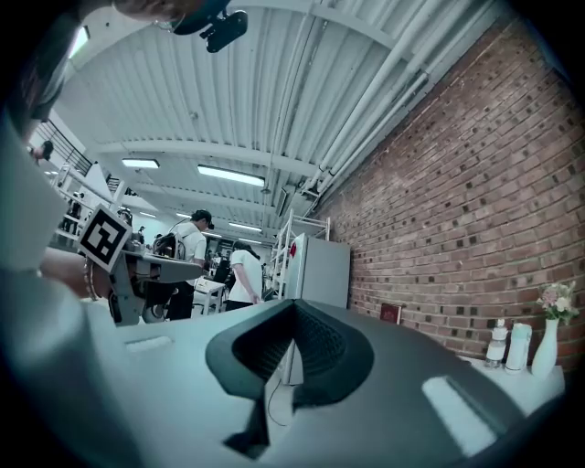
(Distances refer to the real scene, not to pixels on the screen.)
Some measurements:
How far does point (x=321, y=246) sit from point (x=299, y=119)?
=> approximately 1.57 m
What distance separates point (x=299, y=119) from the camera?
=> approximately 1.45 m
Point (x=352, y=220) and point (x=229, y=242): distance?
=> approximately 3.89 m
Say the depth of point (x=340, y=271).
=> approximately 1.29 m
Point (x=321, y=246) — depth?
=> approximately 1.30 m
Estimate depth: point (x=337, y=275).
=> approximately 1.27 m
